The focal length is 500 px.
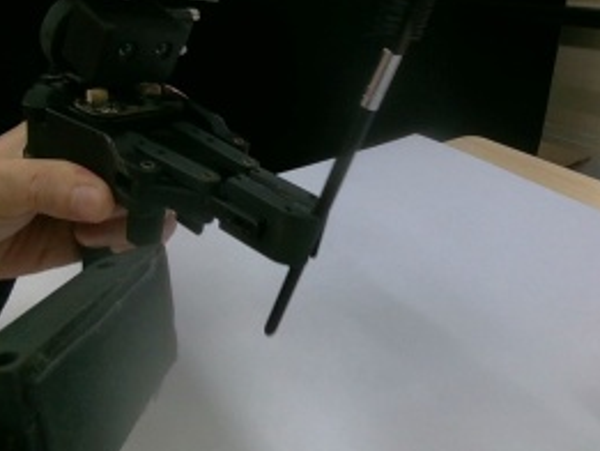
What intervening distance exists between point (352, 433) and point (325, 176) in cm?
34.7

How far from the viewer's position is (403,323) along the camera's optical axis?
0.339m

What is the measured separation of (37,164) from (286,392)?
18.0 cm

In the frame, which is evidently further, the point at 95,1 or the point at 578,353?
the point at 578,353

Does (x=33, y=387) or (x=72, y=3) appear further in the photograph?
(x=72, y=3)

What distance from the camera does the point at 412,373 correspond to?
298mm

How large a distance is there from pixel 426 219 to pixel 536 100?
1040 millimetres

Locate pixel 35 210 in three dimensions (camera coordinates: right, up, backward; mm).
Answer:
(-105, 6, -216)

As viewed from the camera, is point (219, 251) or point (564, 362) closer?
point (564, 362)

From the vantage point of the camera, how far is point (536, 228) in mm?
421

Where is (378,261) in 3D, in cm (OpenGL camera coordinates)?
(6.6, -3.0, -41.1)

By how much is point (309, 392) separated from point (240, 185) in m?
0.154

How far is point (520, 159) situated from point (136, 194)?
0.532 m

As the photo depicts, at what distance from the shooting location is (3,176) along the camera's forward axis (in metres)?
0.214

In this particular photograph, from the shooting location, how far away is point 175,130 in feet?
0.768

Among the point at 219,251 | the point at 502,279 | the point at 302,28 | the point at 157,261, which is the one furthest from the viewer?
the point at 302,28

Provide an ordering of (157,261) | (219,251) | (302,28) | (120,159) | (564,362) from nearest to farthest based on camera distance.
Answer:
(157,261)
(120,159)
(564,362)
(219,251)
(302,28)

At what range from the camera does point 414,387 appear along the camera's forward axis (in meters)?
0.289

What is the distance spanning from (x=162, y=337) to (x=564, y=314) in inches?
12.32

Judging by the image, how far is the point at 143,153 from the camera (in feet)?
0.675

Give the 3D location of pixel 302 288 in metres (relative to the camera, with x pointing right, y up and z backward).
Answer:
(0.003, -0.049, -0.391)

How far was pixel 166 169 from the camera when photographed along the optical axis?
8.02 inches

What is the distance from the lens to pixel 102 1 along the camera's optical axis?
207 millimetres
